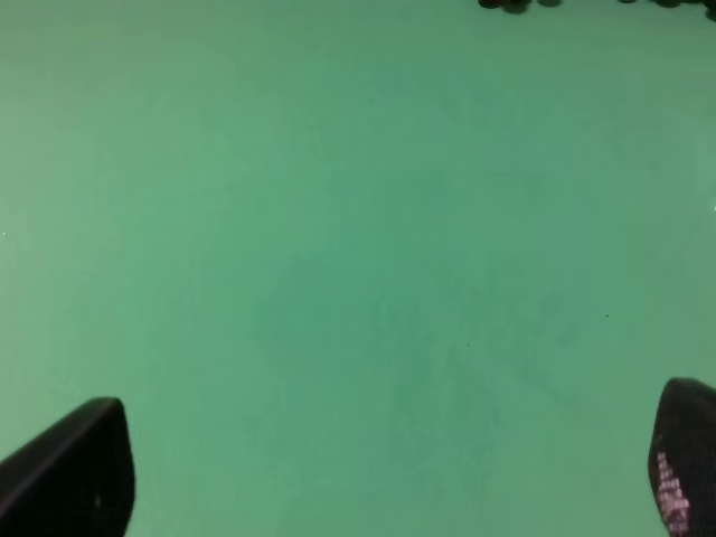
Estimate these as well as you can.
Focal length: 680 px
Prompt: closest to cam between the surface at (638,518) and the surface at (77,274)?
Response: surface at (638,518)

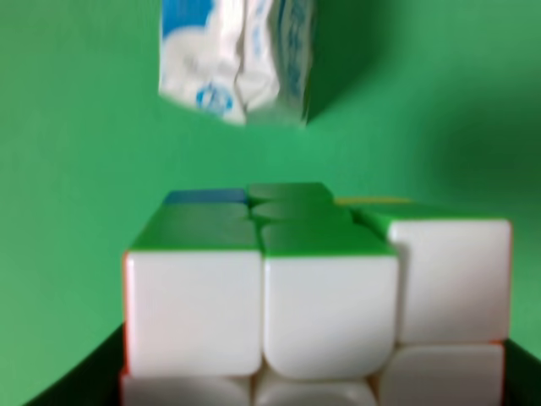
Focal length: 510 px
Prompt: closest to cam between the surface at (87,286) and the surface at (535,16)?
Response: surface at (535,16)

